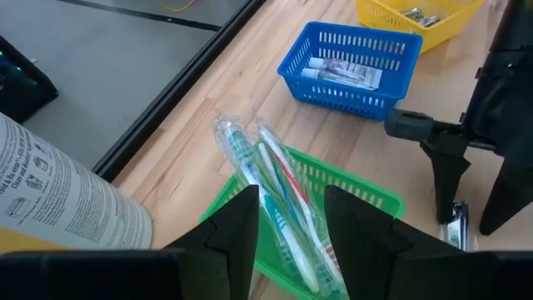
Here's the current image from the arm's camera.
To be level with the white cap near column 315, row 62, the gripper must still advance 31.8 cm.
The gripper is lined up with the white cap near column 315, row 62 once it moves 5.7 cm to the right and 4.5 cm up.
